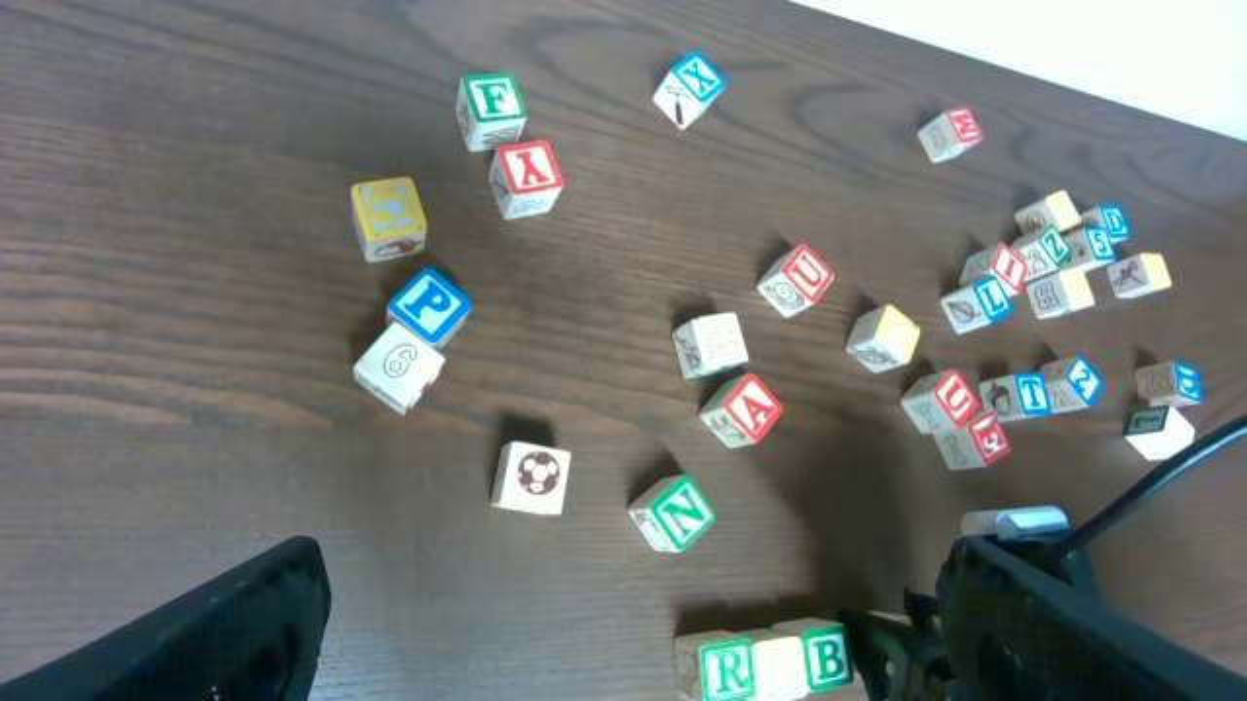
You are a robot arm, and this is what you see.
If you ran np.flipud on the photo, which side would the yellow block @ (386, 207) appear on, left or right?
left

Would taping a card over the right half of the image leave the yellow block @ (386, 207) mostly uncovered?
yes

